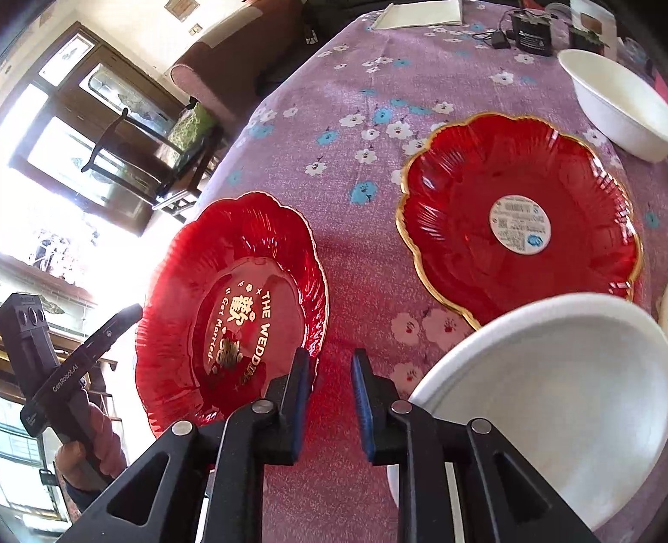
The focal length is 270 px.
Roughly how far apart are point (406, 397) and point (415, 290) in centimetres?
6.3

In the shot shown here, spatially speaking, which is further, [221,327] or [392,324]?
[221,327]

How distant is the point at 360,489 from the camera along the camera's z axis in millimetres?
116

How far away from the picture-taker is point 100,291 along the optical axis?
222.4 cm

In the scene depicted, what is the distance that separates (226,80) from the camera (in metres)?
0.945

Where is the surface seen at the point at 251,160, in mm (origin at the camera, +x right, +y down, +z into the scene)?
(-96, -131, 280)

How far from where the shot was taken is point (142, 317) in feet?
0.626

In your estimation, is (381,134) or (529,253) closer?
(529,253)

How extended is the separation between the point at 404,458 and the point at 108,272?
3647 millimetres

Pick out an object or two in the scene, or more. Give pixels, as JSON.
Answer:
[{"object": "white bowl", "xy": [547, 399]}]

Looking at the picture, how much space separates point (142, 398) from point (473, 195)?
305 mm

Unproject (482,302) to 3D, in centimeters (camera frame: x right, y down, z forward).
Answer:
(7.7, 1.5, 12.1)

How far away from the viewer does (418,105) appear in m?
0.212

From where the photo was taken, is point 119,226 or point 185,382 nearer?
point 185,382

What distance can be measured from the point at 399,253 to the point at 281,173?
0.153 m

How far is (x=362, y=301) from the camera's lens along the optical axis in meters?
0.168

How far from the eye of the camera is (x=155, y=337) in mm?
193

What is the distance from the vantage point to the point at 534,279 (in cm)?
12.4
